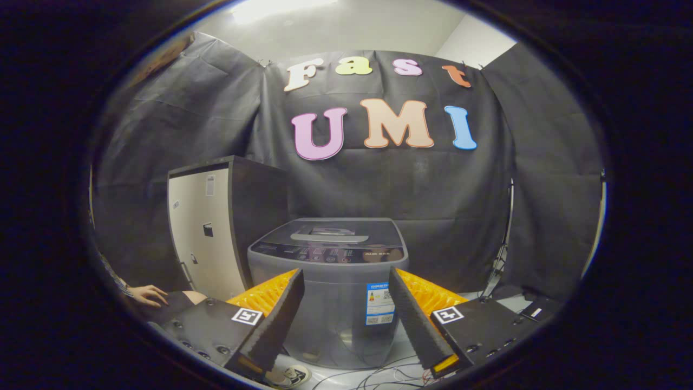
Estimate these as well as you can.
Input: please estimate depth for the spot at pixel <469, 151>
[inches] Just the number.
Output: 27.5
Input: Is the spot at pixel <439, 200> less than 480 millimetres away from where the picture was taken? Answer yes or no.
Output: No
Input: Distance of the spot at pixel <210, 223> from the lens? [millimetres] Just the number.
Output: 337
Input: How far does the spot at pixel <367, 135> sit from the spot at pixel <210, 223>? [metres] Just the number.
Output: 0.720
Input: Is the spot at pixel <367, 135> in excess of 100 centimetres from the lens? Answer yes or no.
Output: No
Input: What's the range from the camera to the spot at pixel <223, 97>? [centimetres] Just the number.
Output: 59.2
